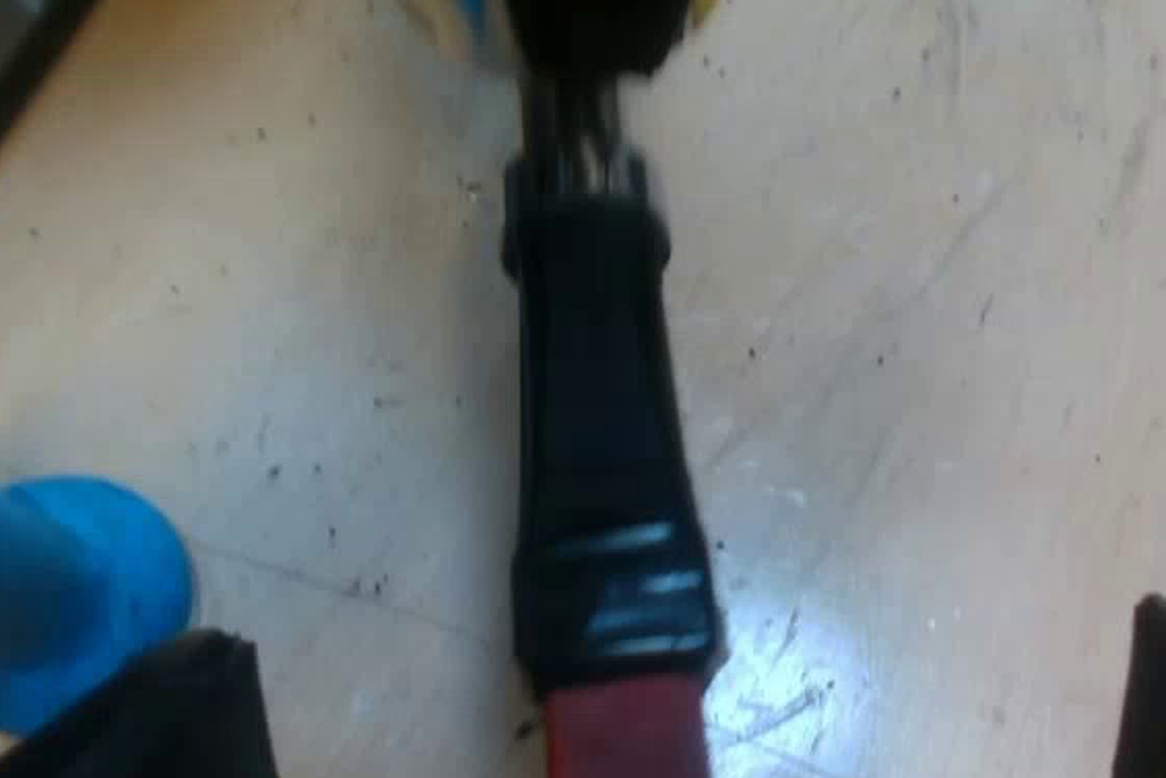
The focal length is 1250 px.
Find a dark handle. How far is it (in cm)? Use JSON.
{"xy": [611, 568], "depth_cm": 15.1}
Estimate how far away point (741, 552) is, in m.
0.26
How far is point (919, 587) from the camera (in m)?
0.26
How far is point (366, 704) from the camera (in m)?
0.24
